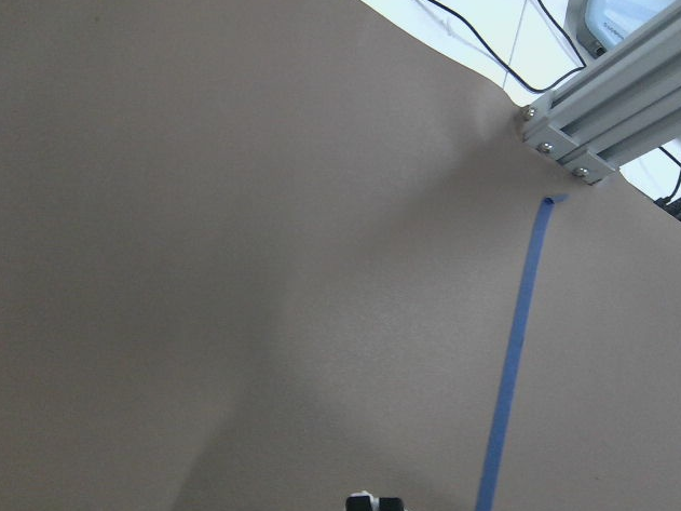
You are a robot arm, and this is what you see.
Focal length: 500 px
Less than 13 cm from the camera: is that where the point at (3, 399) is? (Y/N) N
Estimate the distance between the camera and the point at (518, 307). Use cm. Approximately 29.9 cm
Could you estimate how far the point at (85, 432) is from the camera (cm)? Approximately 19.0 cm
